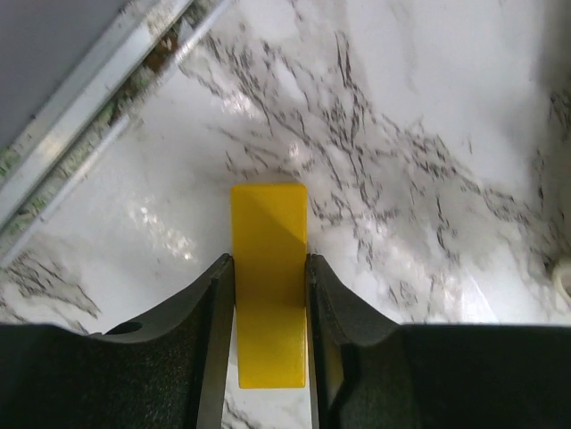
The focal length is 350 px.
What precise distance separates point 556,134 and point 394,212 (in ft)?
0.26

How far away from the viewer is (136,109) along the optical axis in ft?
0.45

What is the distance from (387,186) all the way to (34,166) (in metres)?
0.15

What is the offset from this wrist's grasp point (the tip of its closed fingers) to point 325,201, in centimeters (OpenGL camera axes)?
(2.3, 2.6, -0.2)

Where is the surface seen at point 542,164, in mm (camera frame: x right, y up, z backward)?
(115, 25, -157)

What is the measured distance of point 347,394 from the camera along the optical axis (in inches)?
2.38

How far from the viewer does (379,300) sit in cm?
16.3

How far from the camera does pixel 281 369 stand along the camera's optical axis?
146 millimetres

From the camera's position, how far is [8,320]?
149 mm

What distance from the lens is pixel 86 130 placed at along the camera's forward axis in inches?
5.58

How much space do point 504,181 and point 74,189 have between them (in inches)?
7.28

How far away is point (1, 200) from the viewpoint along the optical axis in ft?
0.47

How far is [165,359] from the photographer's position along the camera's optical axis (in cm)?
6.2

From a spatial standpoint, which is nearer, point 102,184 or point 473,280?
point 102,184

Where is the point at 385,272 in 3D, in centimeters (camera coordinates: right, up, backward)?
(4.5, -2.4, -16.0)

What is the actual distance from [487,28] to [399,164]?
65 millimetres

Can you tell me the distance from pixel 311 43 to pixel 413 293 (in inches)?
4.66

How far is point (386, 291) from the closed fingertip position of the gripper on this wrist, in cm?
5.7

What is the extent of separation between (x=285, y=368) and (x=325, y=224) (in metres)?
0.06

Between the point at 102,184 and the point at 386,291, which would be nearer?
the point at 102,184

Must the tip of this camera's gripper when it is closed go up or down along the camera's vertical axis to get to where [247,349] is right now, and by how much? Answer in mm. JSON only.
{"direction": "down", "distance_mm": 35}

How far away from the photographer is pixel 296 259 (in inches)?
5.33

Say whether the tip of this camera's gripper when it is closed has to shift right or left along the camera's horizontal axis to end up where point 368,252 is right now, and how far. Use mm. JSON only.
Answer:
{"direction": "right", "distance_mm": 43}

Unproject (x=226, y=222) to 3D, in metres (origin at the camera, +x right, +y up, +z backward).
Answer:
(-0.027, -0.001, -0.148)
